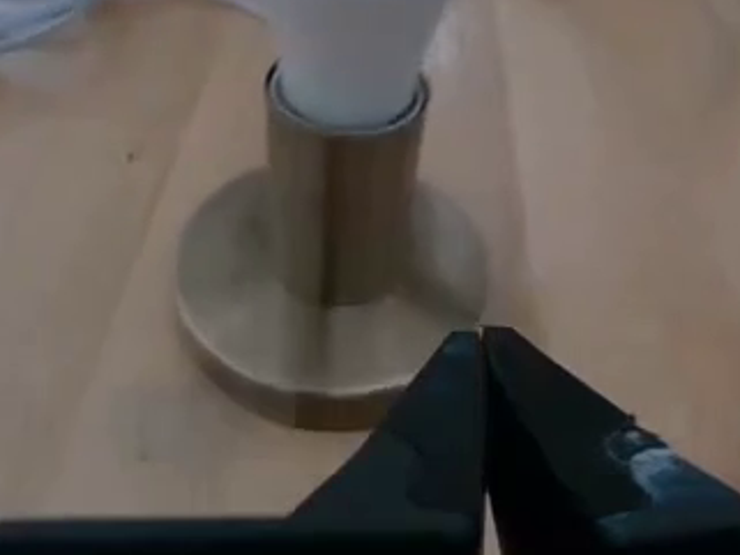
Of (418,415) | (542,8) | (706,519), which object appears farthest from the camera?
(542,8)

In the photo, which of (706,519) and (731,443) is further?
(731,443)

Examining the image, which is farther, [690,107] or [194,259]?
[690,107]

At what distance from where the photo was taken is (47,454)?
0.194 metres

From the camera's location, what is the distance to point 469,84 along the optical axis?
0.325 metres

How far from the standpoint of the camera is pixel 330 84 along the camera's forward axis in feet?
0.562

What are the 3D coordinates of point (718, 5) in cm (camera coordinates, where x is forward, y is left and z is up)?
(40.2, -19.7, 15.4)

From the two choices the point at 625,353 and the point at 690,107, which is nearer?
the point at 625,353

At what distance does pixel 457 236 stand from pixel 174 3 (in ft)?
0.632

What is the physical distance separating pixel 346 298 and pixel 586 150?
0.441 ft

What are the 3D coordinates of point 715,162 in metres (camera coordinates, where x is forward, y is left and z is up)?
(0.301, -0.144, 0.048)

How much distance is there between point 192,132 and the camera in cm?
28.6

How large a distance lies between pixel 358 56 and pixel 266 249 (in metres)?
0.092

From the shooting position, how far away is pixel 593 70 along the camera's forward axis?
0.342m

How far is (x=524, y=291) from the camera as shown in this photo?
244 millimetres

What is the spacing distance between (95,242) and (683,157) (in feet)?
0.749

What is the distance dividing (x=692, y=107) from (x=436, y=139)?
0.126 meters

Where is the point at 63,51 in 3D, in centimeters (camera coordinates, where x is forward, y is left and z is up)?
(31.6, 12.9, 9.5)

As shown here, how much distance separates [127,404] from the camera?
0.205 metres

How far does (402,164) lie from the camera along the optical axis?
0.194 m

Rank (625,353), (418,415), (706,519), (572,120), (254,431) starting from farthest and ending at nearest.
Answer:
(572,120) → (625,353) → (254,431) → (418,415) → (706,519)

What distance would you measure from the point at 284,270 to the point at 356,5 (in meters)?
0.095

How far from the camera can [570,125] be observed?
0.309 m
